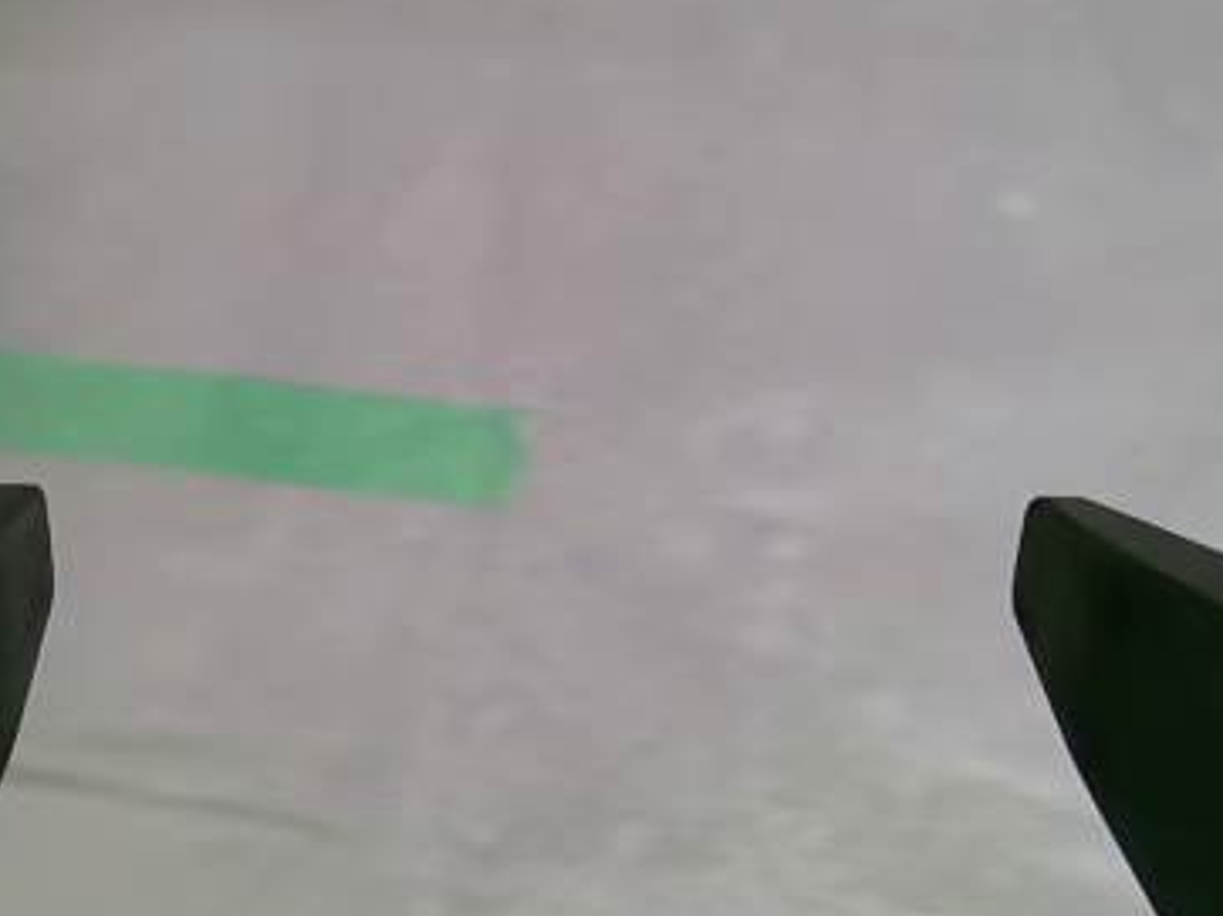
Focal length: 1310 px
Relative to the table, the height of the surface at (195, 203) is 0.0 centimeters.
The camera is 25.3 centimeters above the table.
